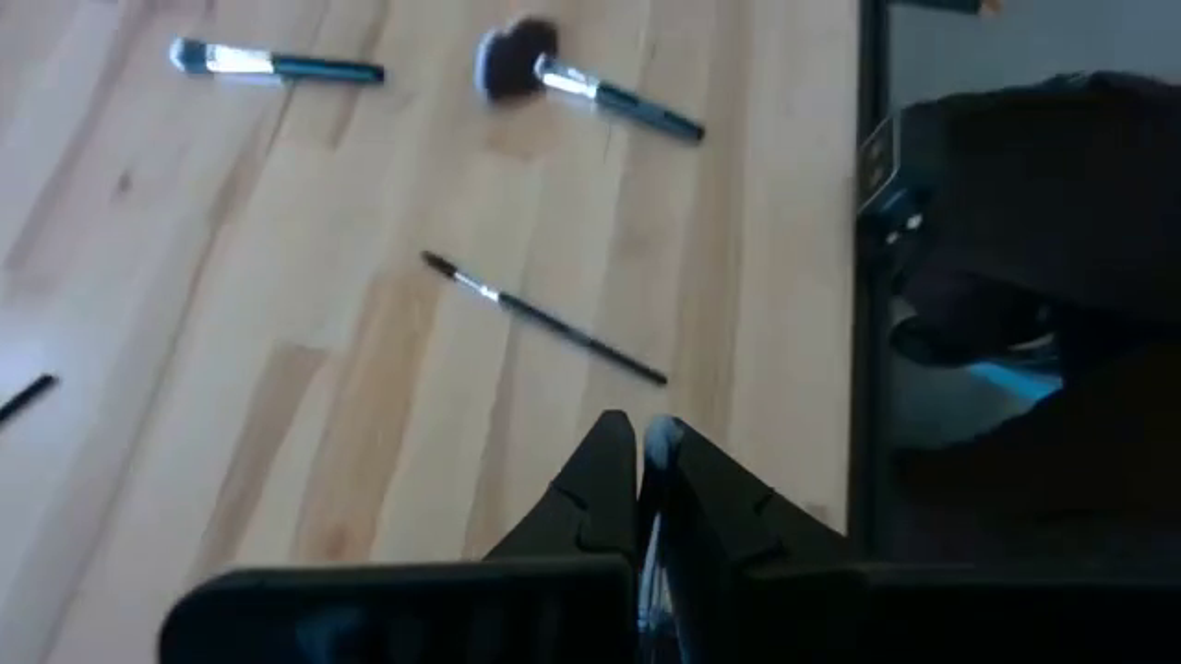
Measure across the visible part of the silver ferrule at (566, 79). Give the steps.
Real size ≈ 4.3 cm
Endpoints: (536, 65), (596, 94)
Apparent size = sqrt((596 - 536)^2 + (94 - 65)^2) = 67 px
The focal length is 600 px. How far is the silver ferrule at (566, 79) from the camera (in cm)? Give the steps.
Distance = focal length * real size / apparent size = 600 * 4.3 / 67 = 38.5 cm
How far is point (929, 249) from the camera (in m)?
0.323
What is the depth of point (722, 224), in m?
0.345
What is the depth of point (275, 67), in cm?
38.6
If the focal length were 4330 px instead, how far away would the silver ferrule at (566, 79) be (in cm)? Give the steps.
Distance = focal length * real size / apparent size = 4330 * 4.3 / 67 = 277.9 cm
